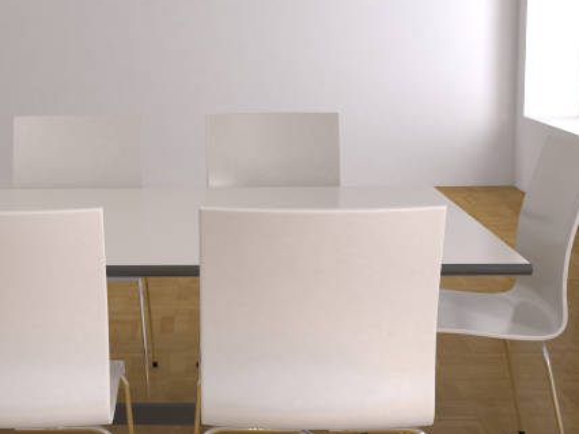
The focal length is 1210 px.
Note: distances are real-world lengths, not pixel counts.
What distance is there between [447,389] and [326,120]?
3.36 feet

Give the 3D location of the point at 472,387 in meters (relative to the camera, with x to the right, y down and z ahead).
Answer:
(0.62, 0.58, 4.28)

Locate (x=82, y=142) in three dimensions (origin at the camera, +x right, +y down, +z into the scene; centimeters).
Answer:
(-75, -27, 432)

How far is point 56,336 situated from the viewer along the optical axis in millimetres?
2413

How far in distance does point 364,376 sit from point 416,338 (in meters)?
0.13

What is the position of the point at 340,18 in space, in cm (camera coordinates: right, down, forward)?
(36, -141, 866)

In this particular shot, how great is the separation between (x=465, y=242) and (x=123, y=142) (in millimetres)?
1650

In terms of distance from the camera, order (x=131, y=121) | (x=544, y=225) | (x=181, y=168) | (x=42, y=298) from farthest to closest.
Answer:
1. (x=181, y=168)
2. (x=131, y=121)
3. (x=544, y=225)
4. (x=42, y=298)

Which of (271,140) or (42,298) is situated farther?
(271,140)

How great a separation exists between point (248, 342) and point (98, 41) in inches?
253

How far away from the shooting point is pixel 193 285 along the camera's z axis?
226 inches

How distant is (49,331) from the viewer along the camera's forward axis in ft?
7.89

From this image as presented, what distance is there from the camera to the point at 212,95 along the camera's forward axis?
342 inches

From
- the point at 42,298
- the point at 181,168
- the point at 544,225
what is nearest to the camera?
the point at 42,298

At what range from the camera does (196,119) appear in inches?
343

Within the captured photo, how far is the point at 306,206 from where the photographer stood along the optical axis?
11.8 feet

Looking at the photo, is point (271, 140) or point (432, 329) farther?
point (271, 140)

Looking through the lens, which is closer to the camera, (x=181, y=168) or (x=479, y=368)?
(x=479, y=368)

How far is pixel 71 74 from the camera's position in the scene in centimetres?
859

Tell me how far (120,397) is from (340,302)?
6.05ft

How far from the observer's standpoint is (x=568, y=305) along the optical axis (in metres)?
5.45

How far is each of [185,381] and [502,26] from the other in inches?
205

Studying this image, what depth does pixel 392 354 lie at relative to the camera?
8.11ft
